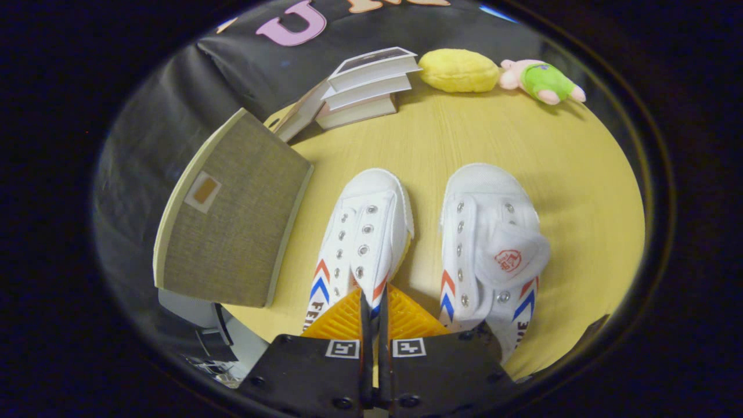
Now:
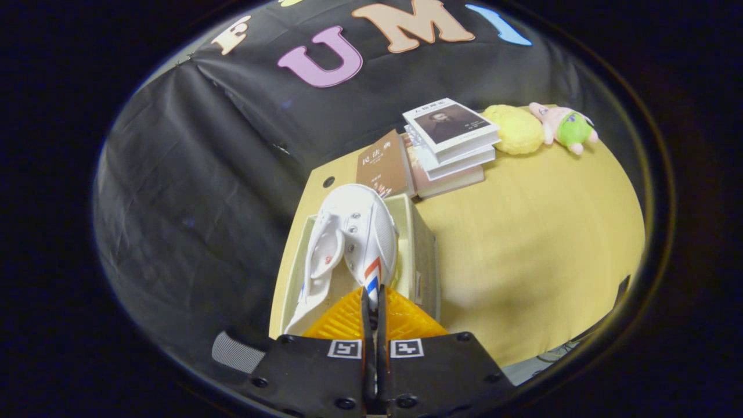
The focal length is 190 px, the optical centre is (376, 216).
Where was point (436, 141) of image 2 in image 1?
[340, 71]
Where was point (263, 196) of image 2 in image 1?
hidden
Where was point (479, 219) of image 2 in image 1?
[367, 152]
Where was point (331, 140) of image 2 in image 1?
[293, 90]
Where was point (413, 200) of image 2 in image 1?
[317, 134]
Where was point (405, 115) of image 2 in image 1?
[347, 60]
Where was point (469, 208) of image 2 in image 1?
[362, 141]
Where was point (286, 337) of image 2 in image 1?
on the gripper
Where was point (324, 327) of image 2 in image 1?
on the gripper
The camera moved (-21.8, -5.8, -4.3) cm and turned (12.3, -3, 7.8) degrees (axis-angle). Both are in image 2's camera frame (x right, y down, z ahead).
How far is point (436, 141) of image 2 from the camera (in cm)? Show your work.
Match in image 1: (340, 71)
Lens distortion: too large to triangulate
Depth ≈ 36.2 cm
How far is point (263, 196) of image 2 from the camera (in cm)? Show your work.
Match in image 1: hidden, so can't triangulate
Depth ≈ 77.7 cm
